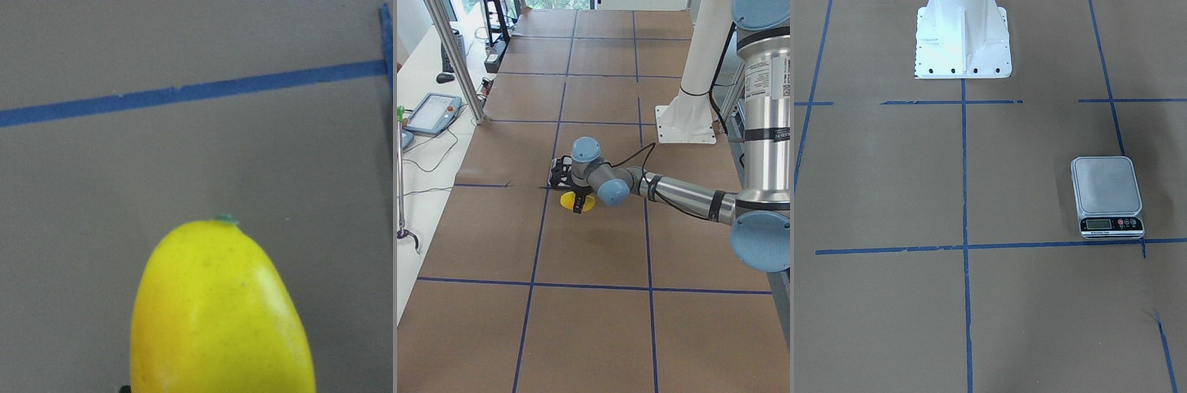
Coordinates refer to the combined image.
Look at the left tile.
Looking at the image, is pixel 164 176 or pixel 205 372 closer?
pixel 205 372

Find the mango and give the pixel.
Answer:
(220, 320)

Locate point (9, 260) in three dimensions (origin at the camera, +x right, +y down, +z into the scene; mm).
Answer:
(-106, 36, 212)

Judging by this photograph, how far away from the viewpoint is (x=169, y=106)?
22.5 centimetres

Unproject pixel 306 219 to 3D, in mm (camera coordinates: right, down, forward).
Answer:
(65, 13, 226)

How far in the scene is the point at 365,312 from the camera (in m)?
0.224

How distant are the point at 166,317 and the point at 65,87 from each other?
151mm

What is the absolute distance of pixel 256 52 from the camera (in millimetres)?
231

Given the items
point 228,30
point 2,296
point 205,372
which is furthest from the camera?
point 228,30

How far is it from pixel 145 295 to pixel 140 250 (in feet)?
0.222

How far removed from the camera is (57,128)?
8.61 inches

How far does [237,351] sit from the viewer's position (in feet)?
0.420

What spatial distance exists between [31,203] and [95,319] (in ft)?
0.247

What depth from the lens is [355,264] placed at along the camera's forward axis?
22.6 cm

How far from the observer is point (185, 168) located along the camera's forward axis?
0.222 metres

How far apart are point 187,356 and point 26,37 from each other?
0.655 feet

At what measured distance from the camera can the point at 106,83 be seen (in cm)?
22.3

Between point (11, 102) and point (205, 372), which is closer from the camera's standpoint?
point (205, 372)
